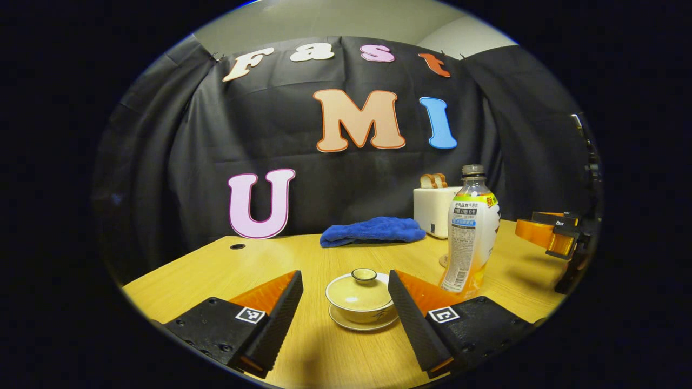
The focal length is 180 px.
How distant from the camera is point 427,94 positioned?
68.3 cm

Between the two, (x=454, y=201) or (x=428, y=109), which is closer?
(x=454, y=201)

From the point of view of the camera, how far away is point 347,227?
0.531 metres

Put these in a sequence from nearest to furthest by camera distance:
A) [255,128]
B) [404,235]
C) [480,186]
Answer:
[480,186], [404,235], [255,128]

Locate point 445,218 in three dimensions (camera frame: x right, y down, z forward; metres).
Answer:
(0.305, 0.074, 0.465)

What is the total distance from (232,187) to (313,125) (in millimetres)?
474

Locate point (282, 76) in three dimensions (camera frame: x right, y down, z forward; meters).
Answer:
(-0.318, -0.681, 0.625)

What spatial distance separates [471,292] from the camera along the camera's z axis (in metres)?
0.134

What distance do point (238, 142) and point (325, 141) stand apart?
0.423 meters

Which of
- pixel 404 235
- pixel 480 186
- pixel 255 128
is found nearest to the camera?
pixel 480 186

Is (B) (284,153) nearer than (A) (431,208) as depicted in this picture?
No

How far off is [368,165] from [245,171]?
0.549 m

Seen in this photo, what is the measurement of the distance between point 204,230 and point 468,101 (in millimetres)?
1630

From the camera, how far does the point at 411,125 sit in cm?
69.1

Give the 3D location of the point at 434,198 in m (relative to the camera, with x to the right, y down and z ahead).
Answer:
(0.283, 0.006, 0.500)

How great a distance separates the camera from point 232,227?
0.619m

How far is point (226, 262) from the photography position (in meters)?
0.352

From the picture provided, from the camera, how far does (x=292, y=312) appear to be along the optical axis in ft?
0.320

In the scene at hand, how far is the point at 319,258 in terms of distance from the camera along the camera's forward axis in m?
0.424

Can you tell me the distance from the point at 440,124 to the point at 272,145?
0.802 m

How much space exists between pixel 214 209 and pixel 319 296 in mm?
690

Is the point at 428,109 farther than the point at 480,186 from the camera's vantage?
Yes

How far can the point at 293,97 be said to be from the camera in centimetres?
63.7
